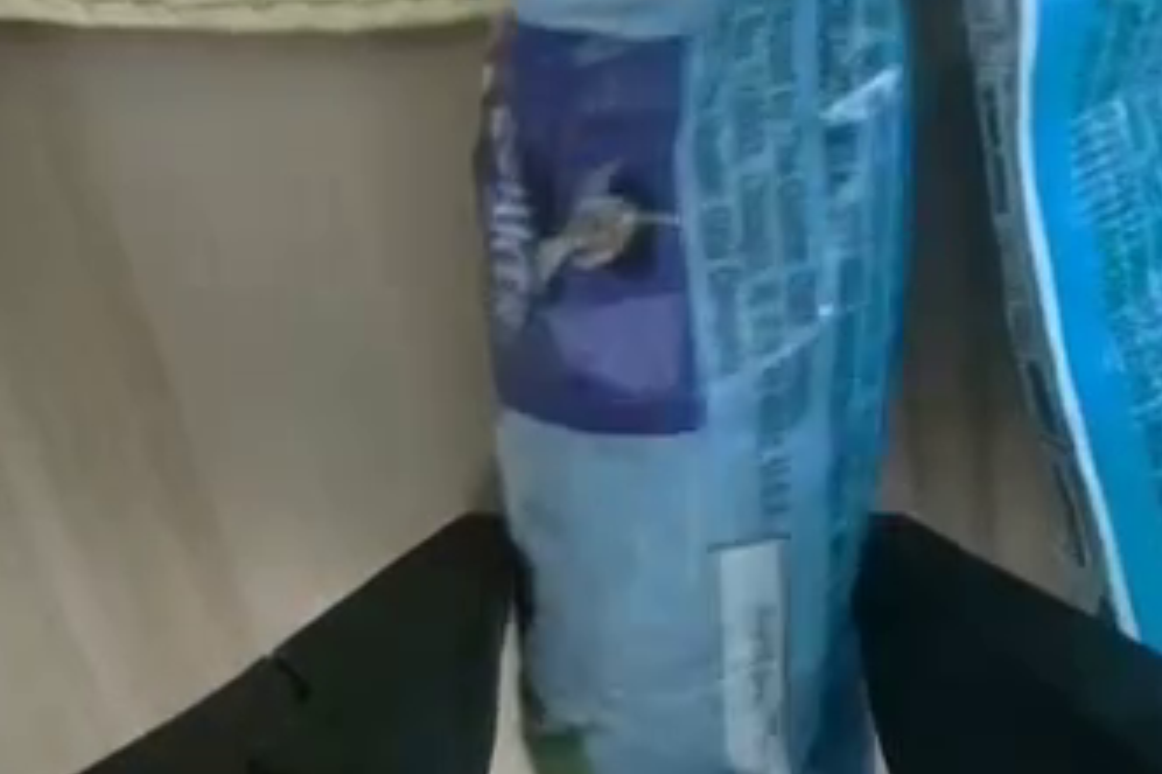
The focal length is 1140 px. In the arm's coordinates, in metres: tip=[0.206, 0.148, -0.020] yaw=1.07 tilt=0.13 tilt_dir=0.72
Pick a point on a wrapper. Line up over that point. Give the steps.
Wrapper: pixel (694, 600)
Where the gripper would land: (683, 559)
Gap right in the image ≈ -0.004 m
Gap up in the image ≈ 0.011 m, after correcting for the viewing angle (in raw pixels, the point is below the landing spot)
Image right, in the arm's axes = (cos(yaw), sin(yaw)) = (cos(1.07), sin(1.07)) = (0.480, 0.877)
Image up, in the arm's axes = (-sin(yaw), cos(yaw)) = (-0.877, 0.480)
Move = gap right × image right + gap up × image up = -0.004 × (0.480, 0.877) + 0.011 × (-0.877, 0.480) = (-0.012, 0.002) m
Target = tip + move = (0.206, 0.148) + (-0.012, 0.002) = (0.194, 0.150) m
Distance to move = √((-0.012)² + 0.002²) = 0.012 m
Lined up already (within 0.02 m)? 0.012 < 0.02, so yes
